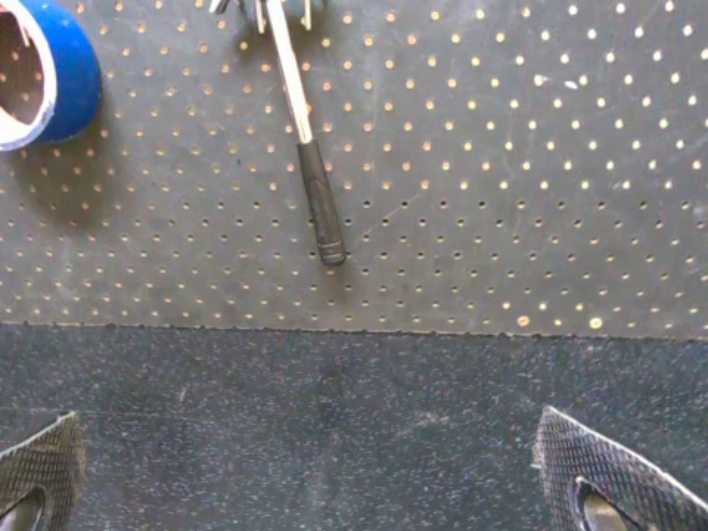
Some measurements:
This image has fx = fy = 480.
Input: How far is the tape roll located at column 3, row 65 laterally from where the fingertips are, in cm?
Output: 20.9 centimeters to the left.
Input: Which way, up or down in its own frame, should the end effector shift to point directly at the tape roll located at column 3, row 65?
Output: Up.
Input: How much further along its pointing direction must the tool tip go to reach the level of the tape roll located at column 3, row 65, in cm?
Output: 26.8 centimeters.
